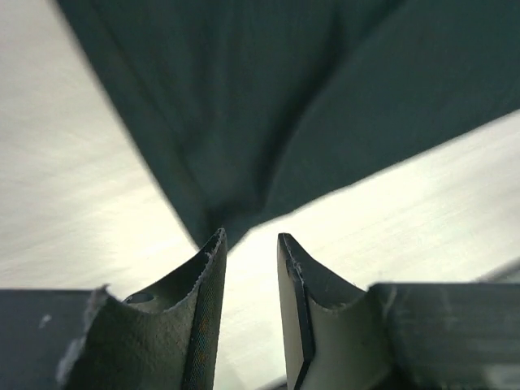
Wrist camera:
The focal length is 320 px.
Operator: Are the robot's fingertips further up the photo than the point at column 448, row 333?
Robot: Yes.
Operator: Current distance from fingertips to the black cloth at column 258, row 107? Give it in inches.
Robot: 4 in.
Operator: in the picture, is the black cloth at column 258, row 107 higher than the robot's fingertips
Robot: Yes.
